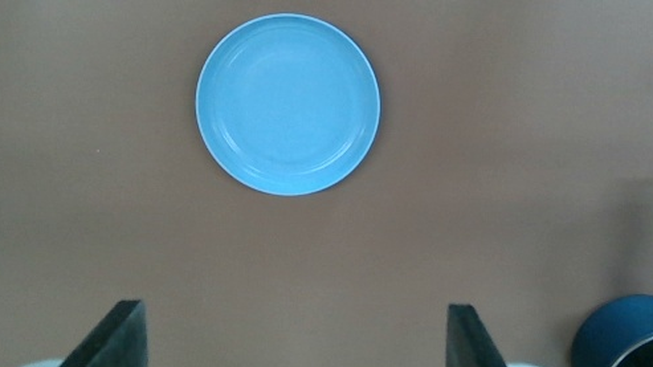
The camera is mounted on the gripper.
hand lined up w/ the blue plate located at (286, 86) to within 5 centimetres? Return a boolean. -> false
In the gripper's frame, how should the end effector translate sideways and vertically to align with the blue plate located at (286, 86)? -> Shift 39 millimetres left and 59 millimetres up.
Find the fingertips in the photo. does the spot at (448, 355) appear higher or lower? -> In the photo, the spot at (448, 355) appears lower than the fingertips.
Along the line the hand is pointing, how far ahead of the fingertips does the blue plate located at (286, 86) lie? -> Roughly 410 millimetres ahead of the tips.
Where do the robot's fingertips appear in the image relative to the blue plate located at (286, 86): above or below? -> In the image, the robot's fingertips are below the blue plate located at (286, 86).
